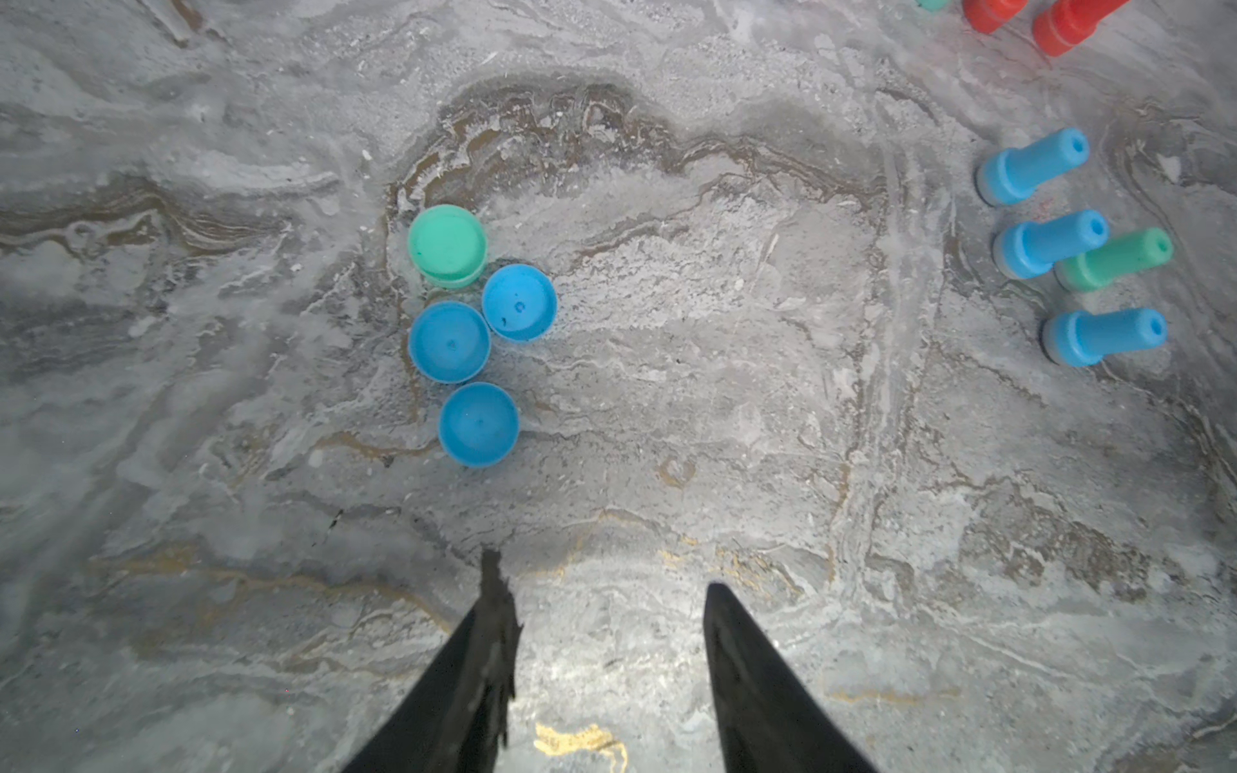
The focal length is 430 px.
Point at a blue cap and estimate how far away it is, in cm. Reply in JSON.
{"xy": [448, 336], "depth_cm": 14.9}
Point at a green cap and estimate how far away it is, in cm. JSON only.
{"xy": [444, 234], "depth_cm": 15.4}
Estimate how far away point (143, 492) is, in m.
0.128
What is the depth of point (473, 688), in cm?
7.1
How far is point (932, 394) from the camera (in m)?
0.202
